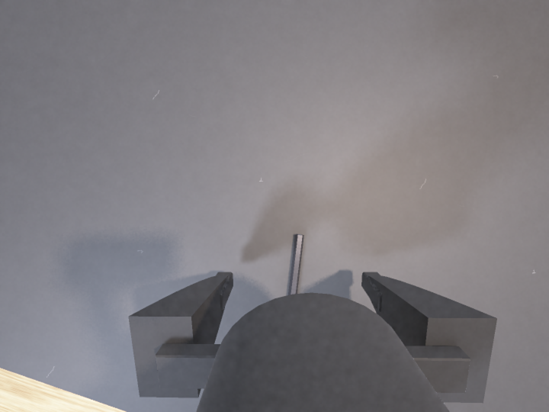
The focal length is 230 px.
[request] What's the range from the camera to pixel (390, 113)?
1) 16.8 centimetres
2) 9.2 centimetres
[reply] 1)
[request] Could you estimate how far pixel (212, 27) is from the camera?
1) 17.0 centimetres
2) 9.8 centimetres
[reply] 1)
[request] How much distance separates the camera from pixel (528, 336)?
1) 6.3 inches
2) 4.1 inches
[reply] 1)
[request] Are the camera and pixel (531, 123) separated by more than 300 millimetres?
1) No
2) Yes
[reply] 1)
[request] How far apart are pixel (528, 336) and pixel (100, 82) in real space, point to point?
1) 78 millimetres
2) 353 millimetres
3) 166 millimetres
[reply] 2)
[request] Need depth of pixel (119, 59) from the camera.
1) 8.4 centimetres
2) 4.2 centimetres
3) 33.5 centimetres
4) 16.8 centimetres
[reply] 4)
